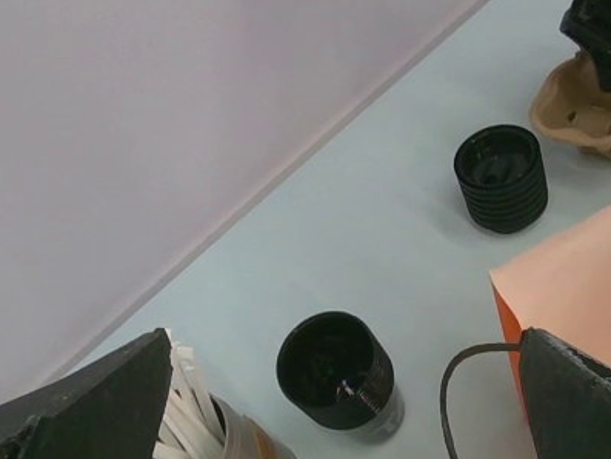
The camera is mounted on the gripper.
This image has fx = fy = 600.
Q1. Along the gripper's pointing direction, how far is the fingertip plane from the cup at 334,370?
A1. 0.209m

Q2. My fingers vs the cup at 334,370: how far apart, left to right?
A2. Left 0.010m

